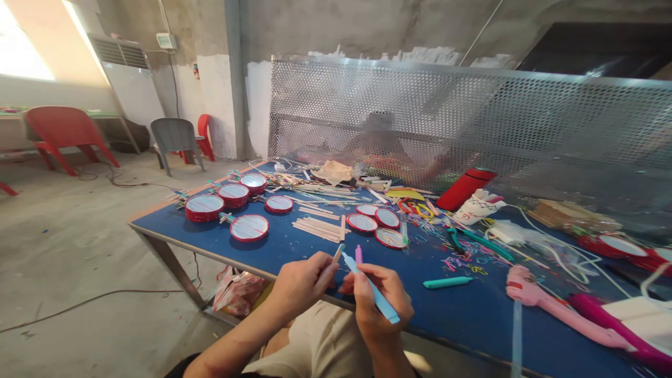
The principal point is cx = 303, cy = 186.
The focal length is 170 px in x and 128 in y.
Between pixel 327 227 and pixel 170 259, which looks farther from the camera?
pixel 170 259

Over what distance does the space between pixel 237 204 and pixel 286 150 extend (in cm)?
47.1

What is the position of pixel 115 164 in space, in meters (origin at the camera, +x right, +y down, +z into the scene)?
(-2.316, -0.366, 2.045)

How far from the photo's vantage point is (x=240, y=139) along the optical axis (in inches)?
99.42

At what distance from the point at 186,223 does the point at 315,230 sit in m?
0.279

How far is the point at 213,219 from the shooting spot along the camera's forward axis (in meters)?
0.368

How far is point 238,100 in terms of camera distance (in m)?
2.129

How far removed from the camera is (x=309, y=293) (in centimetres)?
21.3

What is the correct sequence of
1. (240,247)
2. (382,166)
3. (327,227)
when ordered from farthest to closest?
(382,166) → (327,227) → (240,247)

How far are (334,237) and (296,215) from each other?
0.377 ft

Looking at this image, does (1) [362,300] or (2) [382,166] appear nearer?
(1) [362,300]

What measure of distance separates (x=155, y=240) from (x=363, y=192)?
2.074ft

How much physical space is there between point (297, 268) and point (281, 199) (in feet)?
0.824

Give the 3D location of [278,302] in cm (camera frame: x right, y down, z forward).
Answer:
(-3.2, 19.8, 21.5)

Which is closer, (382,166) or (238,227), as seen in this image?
(238,227)

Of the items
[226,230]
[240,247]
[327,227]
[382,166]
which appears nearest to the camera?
[240,247]

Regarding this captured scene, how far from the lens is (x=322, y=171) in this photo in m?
0.662

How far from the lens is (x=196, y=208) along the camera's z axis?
0.341 meters

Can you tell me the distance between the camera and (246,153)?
279.2cm

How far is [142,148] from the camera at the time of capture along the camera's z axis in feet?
8.966

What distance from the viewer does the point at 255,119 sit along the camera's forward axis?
226.1 centimetres

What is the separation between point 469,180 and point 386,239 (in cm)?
39.1

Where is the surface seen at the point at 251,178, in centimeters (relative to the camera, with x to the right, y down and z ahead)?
(-15.1, -3.2, 48.1)
